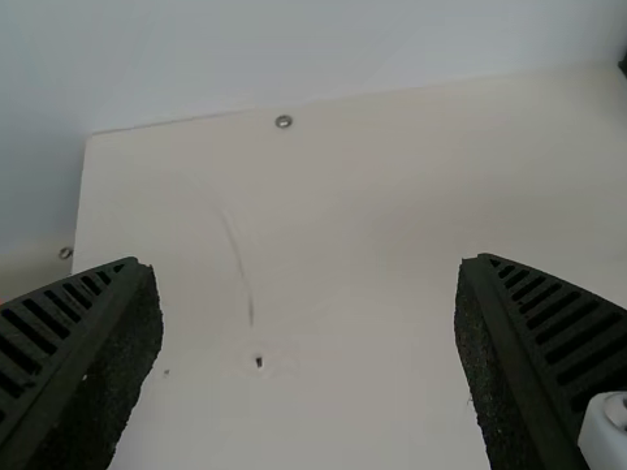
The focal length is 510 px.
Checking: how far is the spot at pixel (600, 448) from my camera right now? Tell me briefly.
64 mm, roughly.

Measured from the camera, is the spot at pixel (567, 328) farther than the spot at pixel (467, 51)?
No.

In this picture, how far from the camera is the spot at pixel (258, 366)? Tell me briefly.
About 334 mm.

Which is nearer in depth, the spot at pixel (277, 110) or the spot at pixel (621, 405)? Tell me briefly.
The spot at pixel (621, 405) is closer.

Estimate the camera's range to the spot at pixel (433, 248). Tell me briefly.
Somewhere near 368 mm.

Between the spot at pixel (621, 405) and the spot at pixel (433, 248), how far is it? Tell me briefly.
Best guess: 307 mm.

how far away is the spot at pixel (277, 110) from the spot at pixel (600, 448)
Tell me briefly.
It comes to 410 mm.

